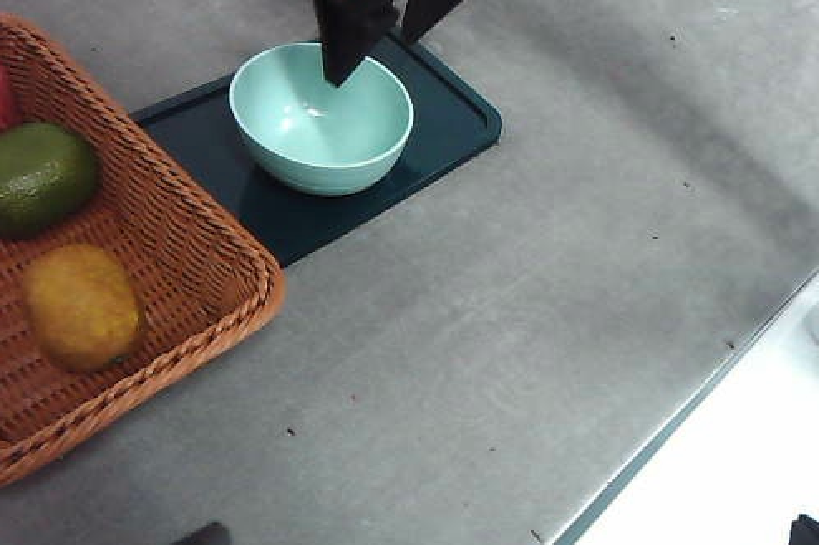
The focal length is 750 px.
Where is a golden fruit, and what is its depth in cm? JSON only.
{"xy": [80, 307], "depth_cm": 39.5}
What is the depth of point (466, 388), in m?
0.488
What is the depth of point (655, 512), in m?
0.472
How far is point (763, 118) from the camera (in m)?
0.712
